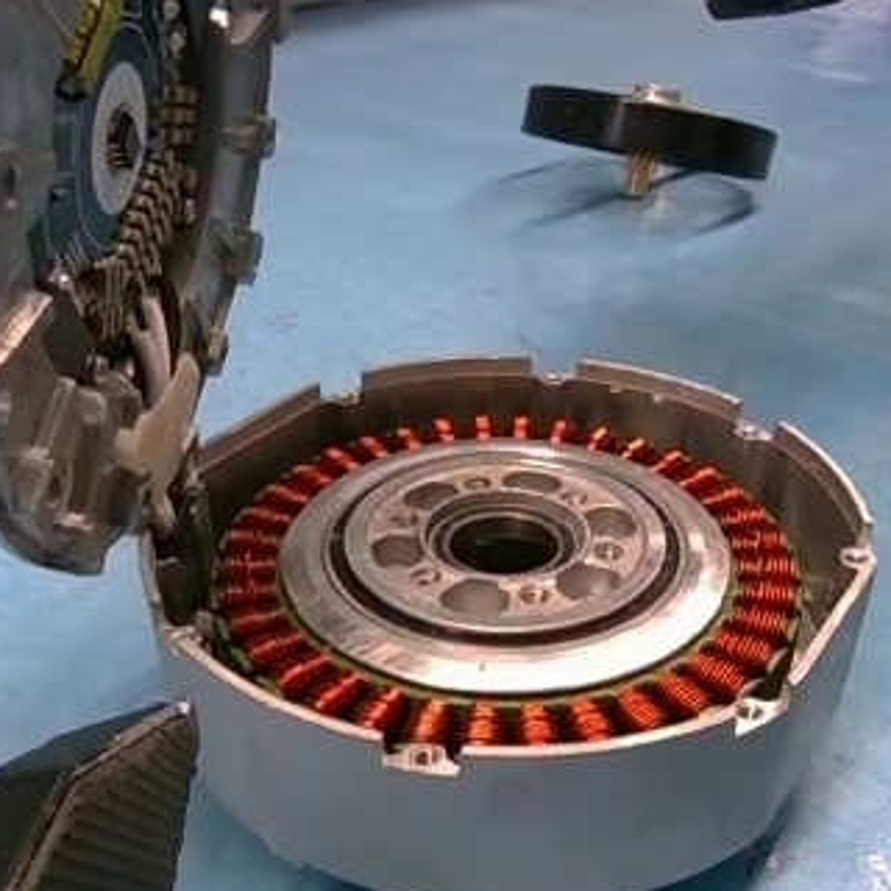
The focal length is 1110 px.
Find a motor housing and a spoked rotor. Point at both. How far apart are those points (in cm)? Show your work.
Motor housing: pixel (510, 641), depth ≈ 12.8 cm
Spoked rotor: pixel (652, 132), depth ≈ 32.1 cm
Difference across the image ≈ 14.7 cm
Depth difference = 32.1 - 12.8 = 19.3 cm
Total distance = √(difference across the image² + depth difference²) = √(14.7² + 19.3²) = 24.3 cm
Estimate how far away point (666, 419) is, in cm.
16.8
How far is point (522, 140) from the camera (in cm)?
39.7
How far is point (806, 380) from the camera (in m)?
0.244
